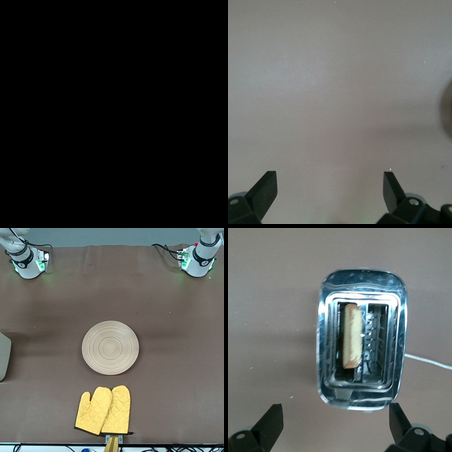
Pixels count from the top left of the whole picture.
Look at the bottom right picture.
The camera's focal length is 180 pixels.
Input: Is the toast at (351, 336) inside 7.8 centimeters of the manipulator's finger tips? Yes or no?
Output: No.
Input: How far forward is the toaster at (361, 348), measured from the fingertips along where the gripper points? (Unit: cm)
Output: 13.9 centimeters.
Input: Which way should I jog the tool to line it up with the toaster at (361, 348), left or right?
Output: Right.
